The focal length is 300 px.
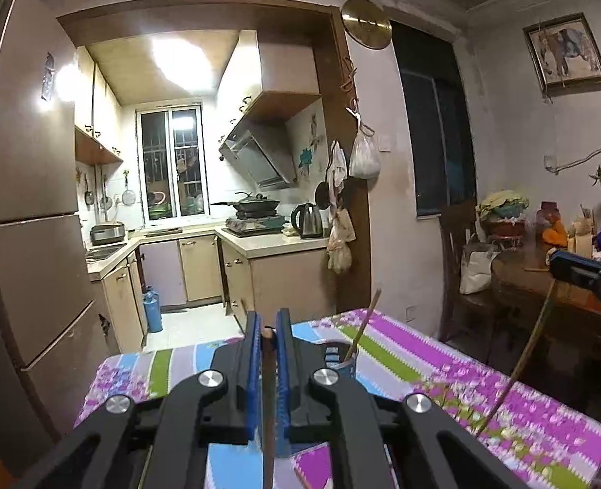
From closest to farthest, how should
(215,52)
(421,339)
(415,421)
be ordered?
(415,421), (421,339), (215,52)

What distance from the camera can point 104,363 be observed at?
0.581 m

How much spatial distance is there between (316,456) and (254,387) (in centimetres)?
36.6

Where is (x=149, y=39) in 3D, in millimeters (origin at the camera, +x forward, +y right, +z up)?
(1587, -1043, 1508)

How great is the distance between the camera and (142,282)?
2656 mm

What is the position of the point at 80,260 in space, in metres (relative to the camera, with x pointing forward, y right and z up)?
(0.868, -0.792, -0.057)

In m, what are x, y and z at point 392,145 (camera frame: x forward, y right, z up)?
(1.517, 0.508, 0.533)

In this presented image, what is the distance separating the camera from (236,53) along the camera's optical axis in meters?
1.897

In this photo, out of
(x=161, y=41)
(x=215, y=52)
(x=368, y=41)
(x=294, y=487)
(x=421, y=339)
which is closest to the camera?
(x=294, y=487)

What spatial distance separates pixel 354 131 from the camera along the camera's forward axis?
1.404 metres

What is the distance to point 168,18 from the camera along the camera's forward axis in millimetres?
1088

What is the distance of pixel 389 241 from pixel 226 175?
7.565ft

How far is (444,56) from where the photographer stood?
1800 mm

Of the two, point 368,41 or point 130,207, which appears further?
point 130,207

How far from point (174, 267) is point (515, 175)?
123.84 inches

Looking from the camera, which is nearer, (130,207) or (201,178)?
(130,207)

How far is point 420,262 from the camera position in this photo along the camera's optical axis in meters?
1.700

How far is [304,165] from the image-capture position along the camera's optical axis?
2.096 m

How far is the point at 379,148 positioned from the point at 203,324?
2.040 metres

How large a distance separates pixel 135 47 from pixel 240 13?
3.407ft

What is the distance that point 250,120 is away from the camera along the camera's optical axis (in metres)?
2.076

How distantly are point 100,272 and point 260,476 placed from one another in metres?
1.396
